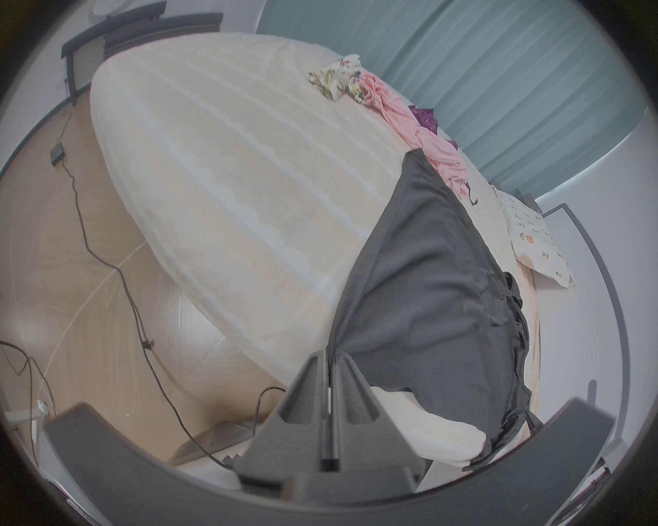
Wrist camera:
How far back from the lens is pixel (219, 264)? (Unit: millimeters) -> 123 mm
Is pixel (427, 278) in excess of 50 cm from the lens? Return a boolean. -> False
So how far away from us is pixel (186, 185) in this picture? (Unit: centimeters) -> 12.4 cm
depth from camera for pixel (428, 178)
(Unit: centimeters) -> 28.7 cm
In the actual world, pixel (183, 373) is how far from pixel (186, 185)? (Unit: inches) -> 19.7 in
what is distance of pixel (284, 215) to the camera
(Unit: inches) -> 6.1 in
